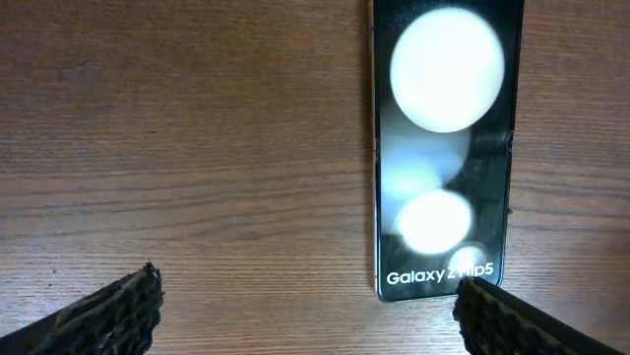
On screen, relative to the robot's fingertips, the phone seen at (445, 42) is higher.
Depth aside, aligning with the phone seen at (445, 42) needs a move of 6.1 centimeters to the right and 6.4 centimeters up.
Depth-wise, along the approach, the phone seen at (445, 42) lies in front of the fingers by 9.0 centimeters.
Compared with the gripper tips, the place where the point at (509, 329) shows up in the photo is lower.
